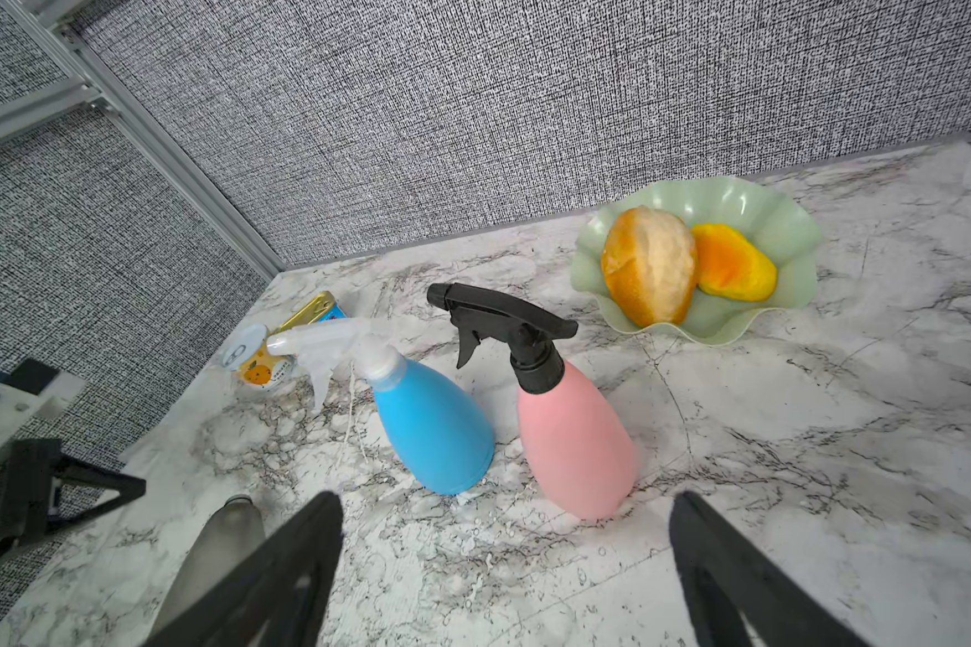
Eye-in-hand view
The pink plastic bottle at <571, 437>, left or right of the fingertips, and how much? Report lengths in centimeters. right by 4.0
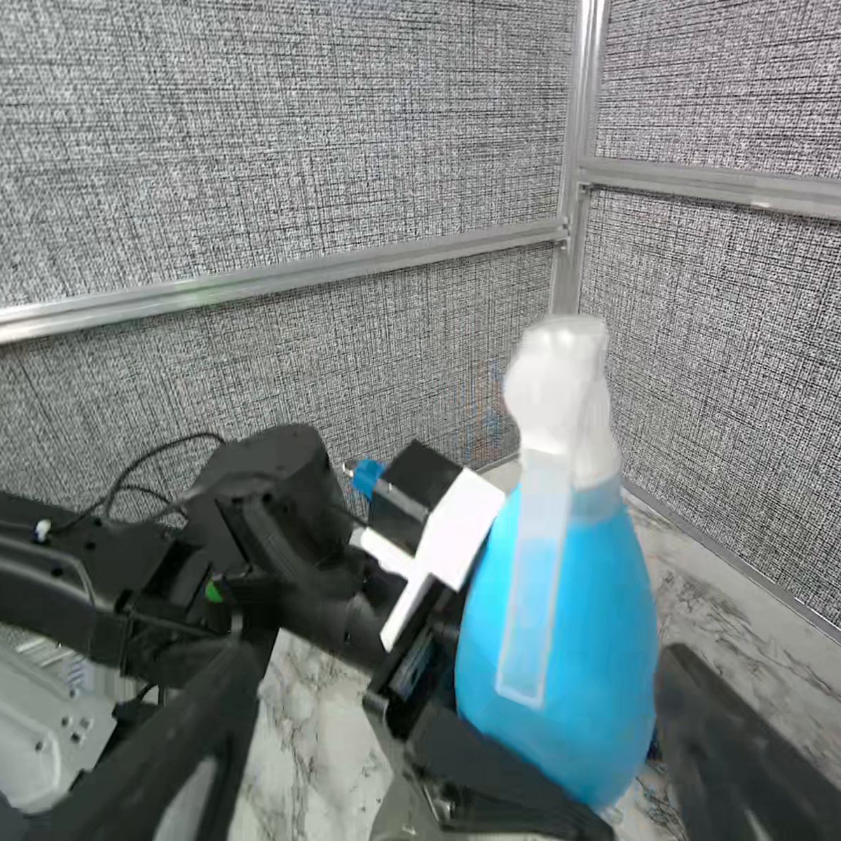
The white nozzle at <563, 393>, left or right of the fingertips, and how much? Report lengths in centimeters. right by 3.0
